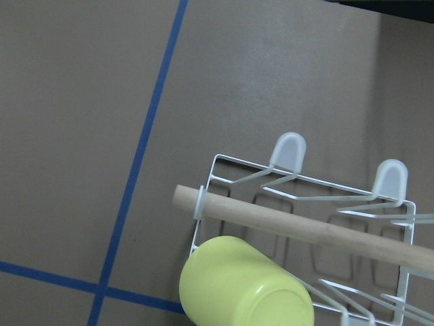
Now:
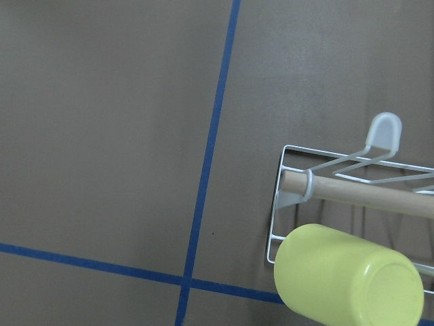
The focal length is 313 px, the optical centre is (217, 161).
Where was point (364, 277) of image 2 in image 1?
[249, 302]
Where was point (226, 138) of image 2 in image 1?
[158, 142]
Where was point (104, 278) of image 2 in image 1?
[11, 282]
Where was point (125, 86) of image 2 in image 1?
[57, 78]
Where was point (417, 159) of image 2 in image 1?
[345, 178]
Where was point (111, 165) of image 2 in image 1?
[32, 161]
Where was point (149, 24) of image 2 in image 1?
[90, 14]
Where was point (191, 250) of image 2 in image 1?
[109, 257]
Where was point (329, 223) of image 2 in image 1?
[254, 235]
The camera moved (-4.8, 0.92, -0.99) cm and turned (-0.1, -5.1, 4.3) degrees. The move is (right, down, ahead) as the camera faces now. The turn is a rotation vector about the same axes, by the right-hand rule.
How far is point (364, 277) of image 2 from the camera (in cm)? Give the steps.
Same point in image 1: (249, 302)
Lens distortion: small
With the camera's turn undone = (249, 302) rotated by (0.1, 5.1, -4.3) degrees = (288, 300)
Shift in x = 288 - 364 = -76 px
Pixels from centre = 288 - 217 = 71 px
Depth = (focal length × move right - pixels from centre × move ahead) / shift = (313 × (-4.8) - 71 × (-0.99)) / (-76) = (-1502.4 - (-70.29)) / (-76) = -1432.11 / (-76) = 18.8 cm
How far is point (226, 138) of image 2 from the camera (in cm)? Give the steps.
Same point in image 1: (158, 142)
Lens distortion: small
With the camera's turn undone = (158, 142) rotated by (0.1, 5.1, -4.3) degrees = (185, 145)
Shift in x = 185 - 226 = -41 px
Pixels from centre = 185 - 217 = -32 px
Depth = (focal length × move right - pixels from centre × move ahead) / shift = (313 × (-4.8) - (-32) × (-0.99)) / (-41) = (-1502.4 - 31.68) / (-41) = -1534.08 / (-41) = 37.4 cm
